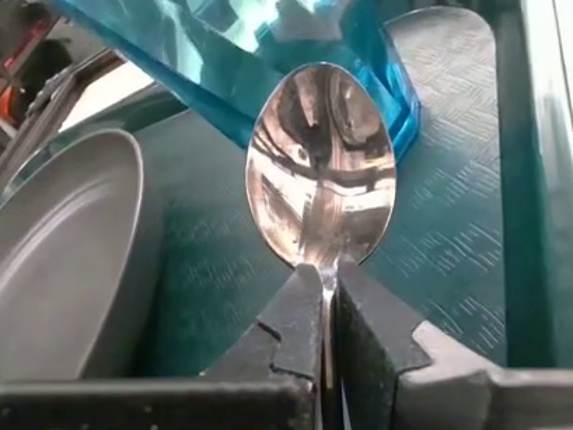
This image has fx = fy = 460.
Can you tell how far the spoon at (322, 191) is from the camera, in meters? Close to 0.118m.
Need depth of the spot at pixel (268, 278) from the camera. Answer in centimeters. Estimated at 17.3cm.
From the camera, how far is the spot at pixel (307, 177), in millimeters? The camera is 118mm from the spot at pixel (307, 177).
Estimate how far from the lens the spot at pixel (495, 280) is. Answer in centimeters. It's roughly 12.2cm from the lens.
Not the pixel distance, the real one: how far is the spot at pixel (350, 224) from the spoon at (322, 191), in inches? The distance is about 0.4in.
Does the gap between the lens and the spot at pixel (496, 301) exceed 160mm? No
